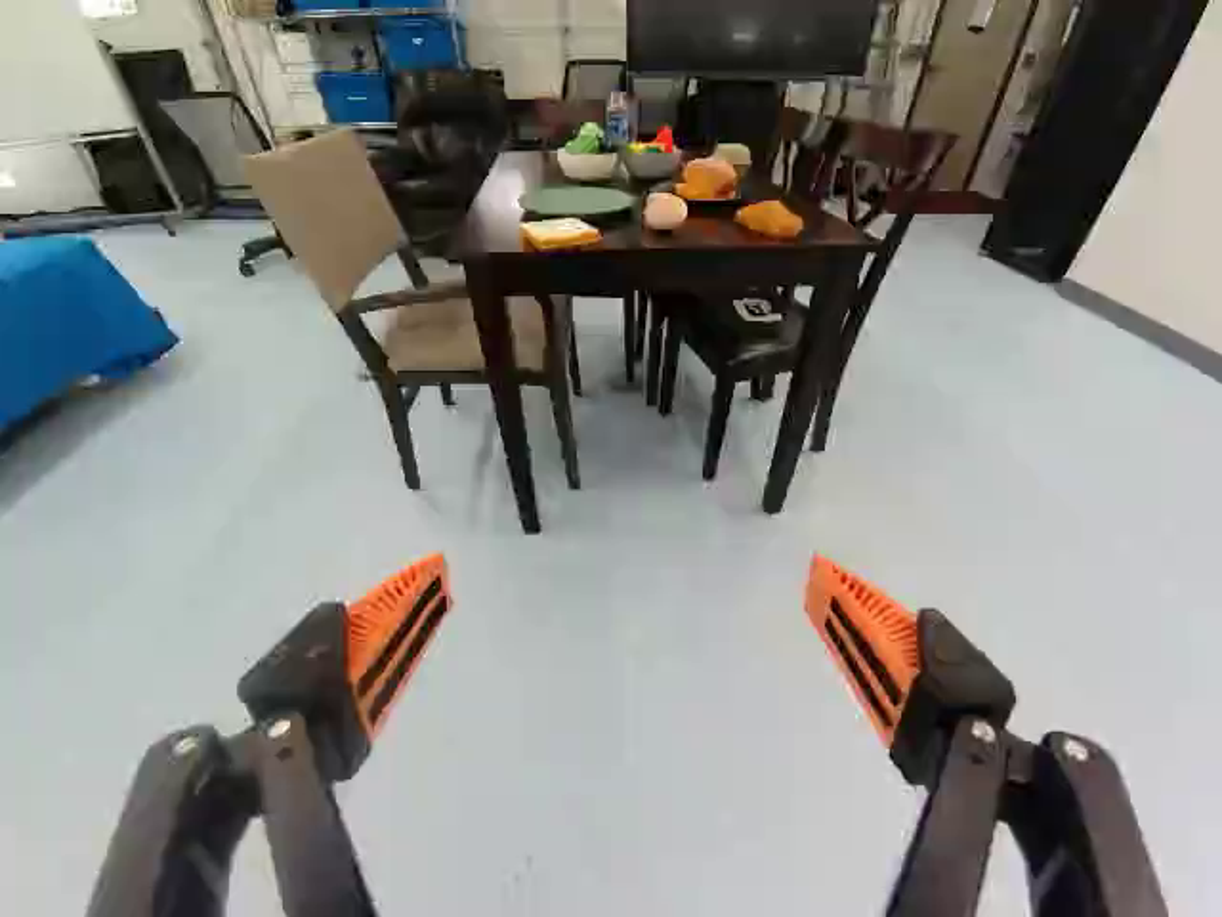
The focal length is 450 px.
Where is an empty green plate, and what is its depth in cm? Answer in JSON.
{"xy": [575, 201], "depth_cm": 97.3}
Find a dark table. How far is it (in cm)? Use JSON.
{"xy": [669, 251], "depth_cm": 78.8}
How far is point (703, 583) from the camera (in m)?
1.14
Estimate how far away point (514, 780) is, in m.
0.82
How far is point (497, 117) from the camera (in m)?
2.97
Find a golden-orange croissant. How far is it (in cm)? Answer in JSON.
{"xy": [772, 222], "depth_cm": 83.1}
